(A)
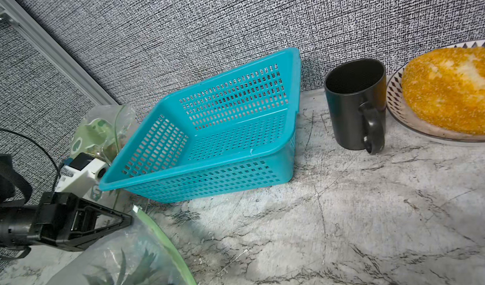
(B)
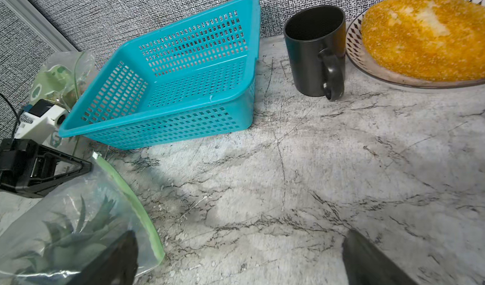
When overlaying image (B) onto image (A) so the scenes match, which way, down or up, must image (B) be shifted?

down

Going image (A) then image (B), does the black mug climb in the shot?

yes

